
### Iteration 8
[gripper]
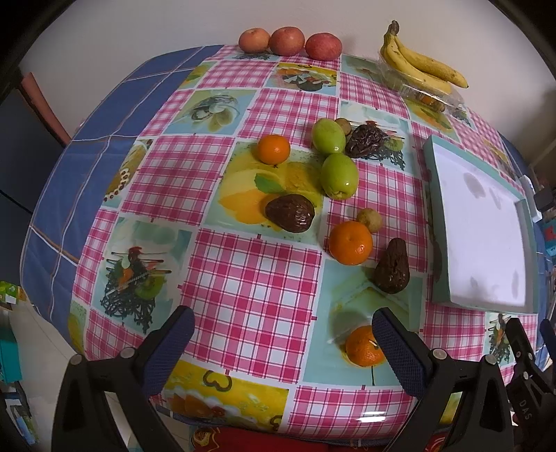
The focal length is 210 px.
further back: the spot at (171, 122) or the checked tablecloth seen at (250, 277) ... spot at (171, 122)
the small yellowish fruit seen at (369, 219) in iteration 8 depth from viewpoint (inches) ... 7.0

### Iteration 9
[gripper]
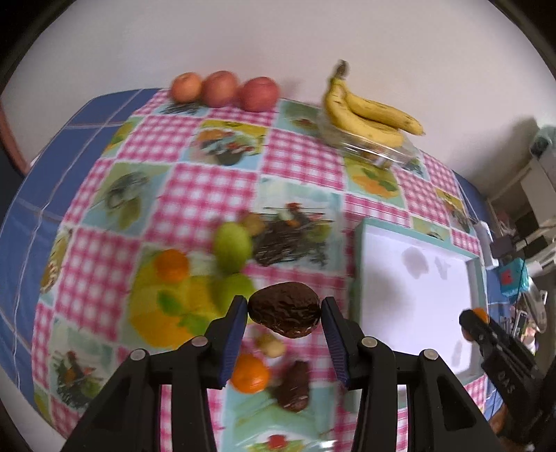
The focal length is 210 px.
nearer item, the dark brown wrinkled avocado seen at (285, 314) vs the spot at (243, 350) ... dark brown wrinkled avocado seen at (285, 314)
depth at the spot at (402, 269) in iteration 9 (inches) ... 9.9
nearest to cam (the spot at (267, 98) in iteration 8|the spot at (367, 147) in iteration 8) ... spot at (367, 147) in iteration 8
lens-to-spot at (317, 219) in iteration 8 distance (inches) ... 7.8
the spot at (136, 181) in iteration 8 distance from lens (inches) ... 8.3
